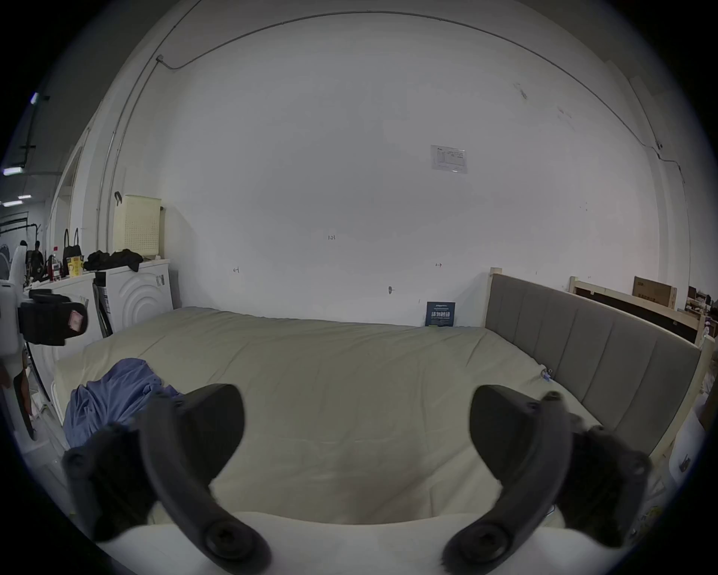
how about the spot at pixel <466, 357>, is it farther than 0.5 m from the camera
Yes.
